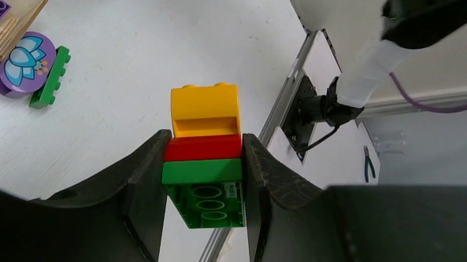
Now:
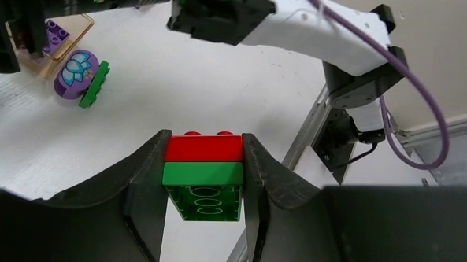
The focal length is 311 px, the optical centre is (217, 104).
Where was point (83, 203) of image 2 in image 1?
on the gripper
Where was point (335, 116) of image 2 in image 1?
[303, 92]
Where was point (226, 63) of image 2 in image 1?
[203, 37]
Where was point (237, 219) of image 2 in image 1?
moved
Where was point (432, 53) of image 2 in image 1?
hidden
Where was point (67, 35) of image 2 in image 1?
[7, 8]
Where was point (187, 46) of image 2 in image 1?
[162, 17]
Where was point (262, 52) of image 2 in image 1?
[240, 22]
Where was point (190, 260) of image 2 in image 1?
out of view
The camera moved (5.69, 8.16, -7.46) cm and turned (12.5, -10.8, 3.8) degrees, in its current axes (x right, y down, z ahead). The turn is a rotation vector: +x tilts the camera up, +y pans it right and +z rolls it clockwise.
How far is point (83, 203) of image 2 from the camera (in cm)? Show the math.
Same point in image 1: it moves with the camera, so can't triangulate
Depth by eye ≈ 6.4 cm
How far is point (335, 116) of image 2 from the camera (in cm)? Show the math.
Same point in image 1: (303, 92)
Lens distortion: small
Without the rotation = (303, 92) rotated by (-12.5, 10.8, -3.8) degrees = (374, 154)
Disparity in x = 374 - 335 = 39 px
Pixels from centre = 374 - 217 = 157 px
Depth = (focal length * move right - pixels from centre * move ahead) / disparity = (311 * 5.69 - 157 * (-7.46)) / 39 = (1769.59 - (-1171.22)) / 39 = 2940.81 / 39 = 75.4 cm
